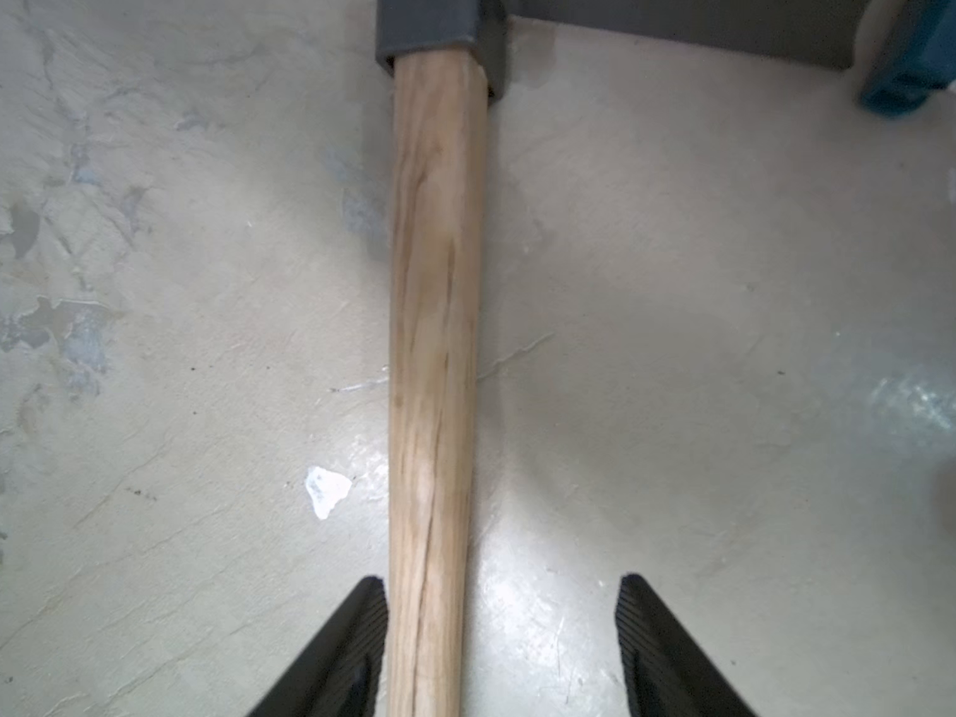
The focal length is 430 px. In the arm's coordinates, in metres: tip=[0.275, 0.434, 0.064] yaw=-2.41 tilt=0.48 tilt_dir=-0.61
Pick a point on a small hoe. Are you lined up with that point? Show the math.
Small hoe: at (432, 317)
Spot straight below the gripper: (521, 520)
Gap right in the picture ≈ -0.025 m
Gap up in the picture ≈ 0.063 m
Picture right, in the arm's axes = (cos(yaw), sin(yaw)) = (cos(-2.41), sin(-2.41)) = (-0.744, -0.668)
Picture up, in the arm's axes = (-sin(yaw), cos(yaw)) = (0.668, -0.744)
Move = gap right × picture right + gap up × picture up = -0.025 × (-0.744, -0.668) + 0.063 × (0.668, -0.744) = (0.061, -0.030) m
New position = tip + move = (0.275, 0.434) + (0.061, -0.030) = (0.336, 0.404) m
Length of the move = √(0.061² + (-0.030)²) = 0.068 m
Lined up (within 0.02 m)? 0.068 ≥ 0.02, so no
